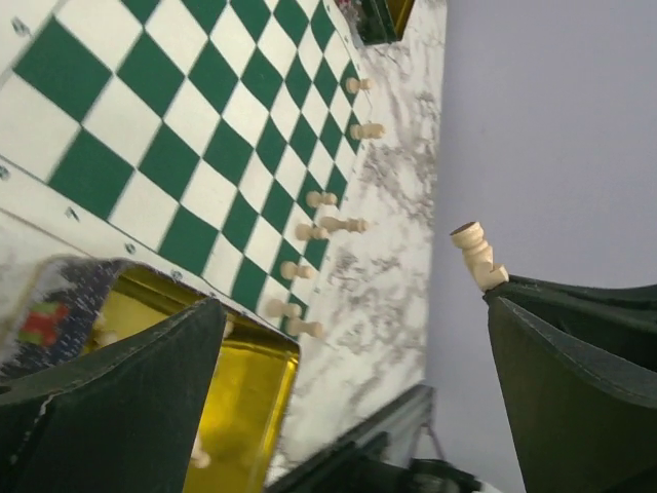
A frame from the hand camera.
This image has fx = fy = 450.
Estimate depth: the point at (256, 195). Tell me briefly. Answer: Close to 14 inches.
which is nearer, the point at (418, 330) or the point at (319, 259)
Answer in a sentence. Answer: That would be the point at (319, 259).
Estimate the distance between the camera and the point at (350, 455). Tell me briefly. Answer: Close to 21 inches.
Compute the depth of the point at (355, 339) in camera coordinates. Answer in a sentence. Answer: Its depth is about 21 inches.
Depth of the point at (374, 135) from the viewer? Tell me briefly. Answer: 19 inches or so.
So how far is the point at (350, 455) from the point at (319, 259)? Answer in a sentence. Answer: I'd say 10 inches.
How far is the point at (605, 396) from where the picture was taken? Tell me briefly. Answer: 3 inches, roughly.
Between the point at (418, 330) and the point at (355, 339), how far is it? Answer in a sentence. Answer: It comes to 9 inches.
